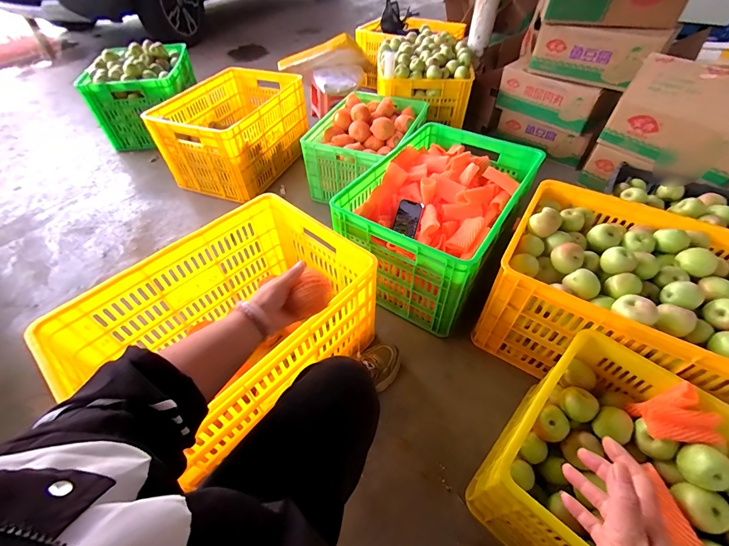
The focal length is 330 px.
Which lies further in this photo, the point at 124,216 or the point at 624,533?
the point at 124,216

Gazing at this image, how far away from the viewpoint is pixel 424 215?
94.3 cm

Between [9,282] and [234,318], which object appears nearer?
[234,318]

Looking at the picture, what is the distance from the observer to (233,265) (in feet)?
3.118

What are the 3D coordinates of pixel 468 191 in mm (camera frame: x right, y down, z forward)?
(295, -230, 928)

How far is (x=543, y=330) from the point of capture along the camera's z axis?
77.2 centimetres

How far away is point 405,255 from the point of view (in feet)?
2.814

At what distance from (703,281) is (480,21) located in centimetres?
139.4

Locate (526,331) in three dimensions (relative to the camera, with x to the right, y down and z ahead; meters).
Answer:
(0.401, 0.144, 0.808)

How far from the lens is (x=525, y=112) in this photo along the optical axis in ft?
4.814

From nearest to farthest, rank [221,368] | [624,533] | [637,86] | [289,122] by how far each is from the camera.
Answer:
[624,533] → [221,368] → [637,86] → [289,122]

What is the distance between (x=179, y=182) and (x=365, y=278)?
1.140m

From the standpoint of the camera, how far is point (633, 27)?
1.117m

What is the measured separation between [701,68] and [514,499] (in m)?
1.309

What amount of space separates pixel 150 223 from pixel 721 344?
5.548 ft

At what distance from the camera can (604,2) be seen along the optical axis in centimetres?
110.2

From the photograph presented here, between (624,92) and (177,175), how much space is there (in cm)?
173.6

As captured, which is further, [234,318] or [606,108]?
[606,108]

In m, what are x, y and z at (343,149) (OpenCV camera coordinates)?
(-0.076, -0.454, 1.199)

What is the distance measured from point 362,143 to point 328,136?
0.515ft

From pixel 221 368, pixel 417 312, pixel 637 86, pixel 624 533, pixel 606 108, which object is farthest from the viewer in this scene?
pixel 606 108

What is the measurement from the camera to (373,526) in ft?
2.160

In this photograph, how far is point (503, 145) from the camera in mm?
1073
